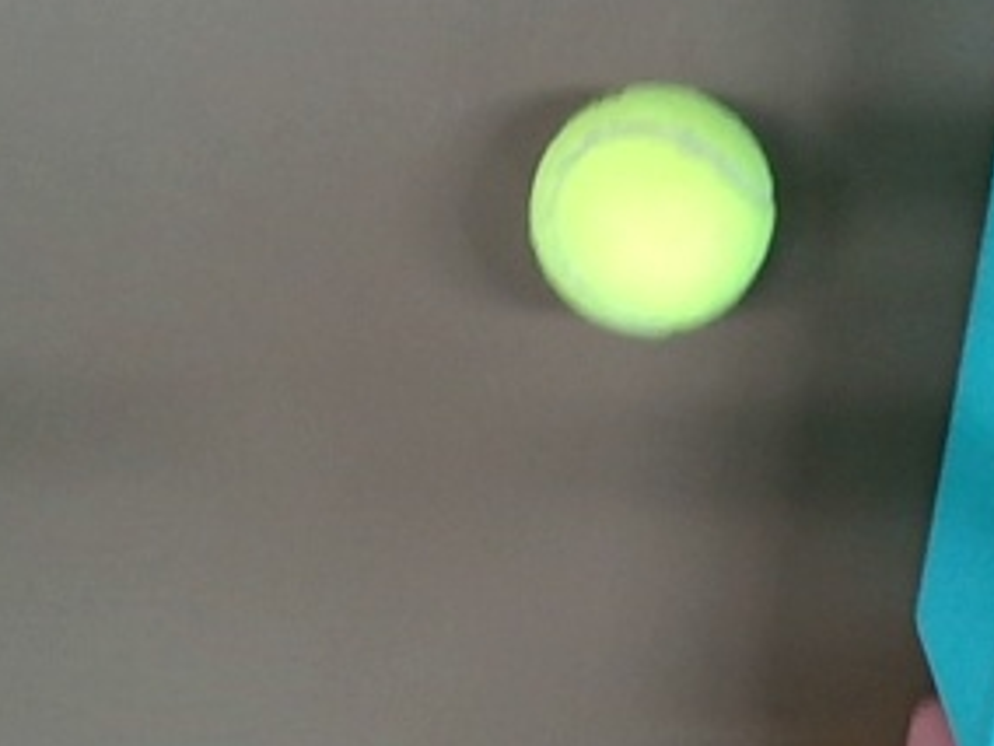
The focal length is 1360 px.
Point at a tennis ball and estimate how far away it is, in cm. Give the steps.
Pixel: (649, 197)
Endpoints: (651, 85), (651, 337)
Size in pixels = 337 - 85 = 252 px
True size ≈ 6.8 cm
Depth = focal length · true size / size in pixels = 1360 · 6.8 / 252 = 36.7 cm
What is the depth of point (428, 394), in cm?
42.0
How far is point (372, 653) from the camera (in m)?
0.450
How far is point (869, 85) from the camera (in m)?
0.397
